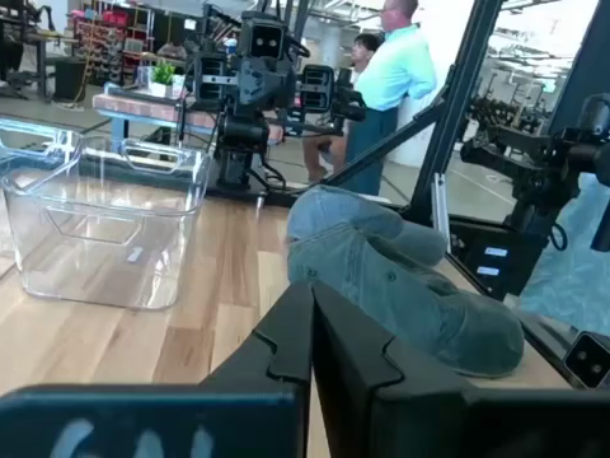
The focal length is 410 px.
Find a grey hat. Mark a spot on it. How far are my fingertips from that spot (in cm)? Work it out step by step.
Where the fingertips would meet: at (318, 304), depth ≈ 11.0 cm
Grey hat: at (450, 322), depth ≈ 40.3 cm
Ahead = object depth - fingertip depth = 40.3 - 11.0 = 29.3 cm
Right of the fingertips ≈ 15.7 cm
Down from the fingertips ≈ 6.9 cm
Total distance = √(ahead² + right² + down²) = √(29.3² + 15.7² + 6.9²) = 33.9 cm
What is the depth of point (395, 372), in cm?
6.2
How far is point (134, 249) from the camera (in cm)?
37.6
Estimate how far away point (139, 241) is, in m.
0.38
